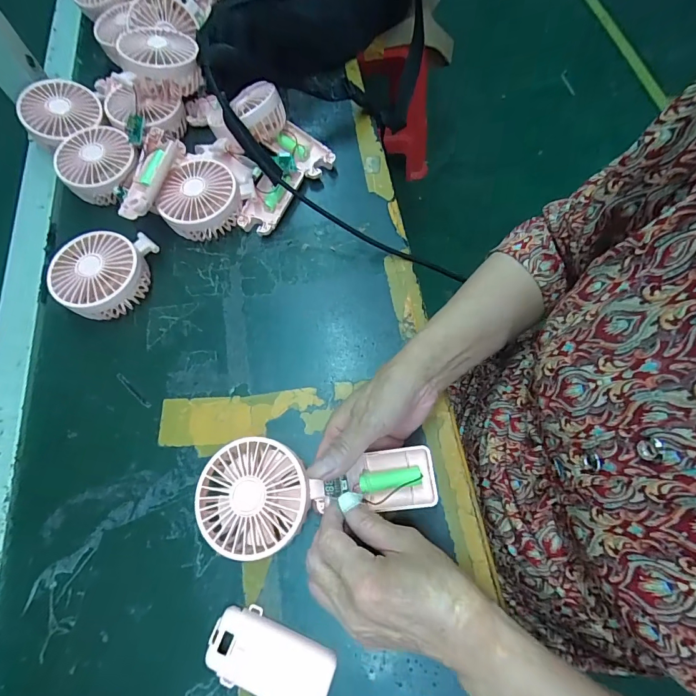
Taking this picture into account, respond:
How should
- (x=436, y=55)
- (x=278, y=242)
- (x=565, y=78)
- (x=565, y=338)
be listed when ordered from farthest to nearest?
(x=565, y=78) > (x=436, y=55) > (x=278, y=242) > (x=565, y=338)

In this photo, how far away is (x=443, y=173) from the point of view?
1533 millimetres

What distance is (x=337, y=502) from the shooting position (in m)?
0.29

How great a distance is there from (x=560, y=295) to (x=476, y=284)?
0.256 feet

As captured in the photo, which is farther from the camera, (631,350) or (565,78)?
(565,78)

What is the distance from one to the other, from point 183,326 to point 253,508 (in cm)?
20.7

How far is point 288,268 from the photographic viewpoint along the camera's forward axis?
422mm

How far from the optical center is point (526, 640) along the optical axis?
0.743 ft

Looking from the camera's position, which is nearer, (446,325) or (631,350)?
(631,350)

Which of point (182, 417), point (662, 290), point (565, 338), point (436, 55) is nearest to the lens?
point (662, 290)

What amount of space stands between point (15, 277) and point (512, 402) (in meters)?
0.55

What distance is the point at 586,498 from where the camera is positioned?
0.25 metres

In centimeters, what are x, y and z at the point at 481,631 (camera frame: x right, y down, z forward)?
(7.7, 16.4, 22.4)

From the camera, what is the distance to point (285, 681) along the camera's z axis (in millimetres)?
279

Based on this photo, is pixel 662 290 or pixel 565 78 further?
pixel 565 78

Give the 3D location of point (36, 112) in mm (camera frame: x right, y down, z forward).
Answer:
(-367, -277, 459)

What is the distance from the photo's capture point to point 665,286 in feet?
0.68

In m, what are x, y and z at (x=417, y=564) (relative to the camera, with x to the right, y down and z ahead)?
(0.043, 0.133, 0.239)

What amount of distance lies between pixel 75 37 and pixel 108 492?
71.7cm

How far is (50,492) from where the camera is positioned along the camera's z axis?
0.35 meters

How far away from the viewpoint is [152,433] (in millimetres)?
364

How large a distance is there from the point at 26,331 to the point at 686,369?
55.2 centimetres

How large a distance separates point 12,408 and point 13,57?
1.337 ft
